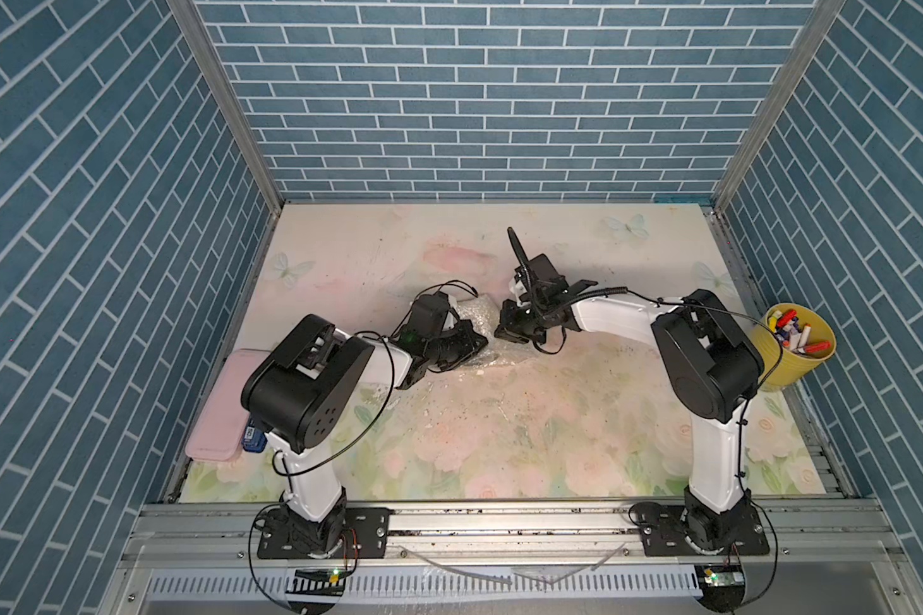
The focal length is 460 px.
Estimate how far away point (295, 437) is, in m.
0.486
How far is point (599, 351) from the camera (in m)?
0.976
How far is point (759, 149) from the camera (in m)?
1.111
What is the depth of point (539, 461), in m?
0.829
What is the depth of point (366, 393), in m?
0.902
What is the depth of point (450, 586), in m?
0.710
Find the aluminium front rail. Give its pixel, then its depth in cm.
(162, 532), 76.1 cm
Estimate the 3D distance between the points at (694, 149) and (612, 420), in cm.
68.4
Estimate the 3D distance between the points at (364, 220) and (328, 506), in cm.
72.2
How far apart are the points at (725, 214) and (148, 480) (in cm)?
141.3
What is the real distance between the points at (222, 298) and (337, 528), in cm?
58.4
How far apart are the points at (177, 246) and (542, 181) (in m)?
0.831
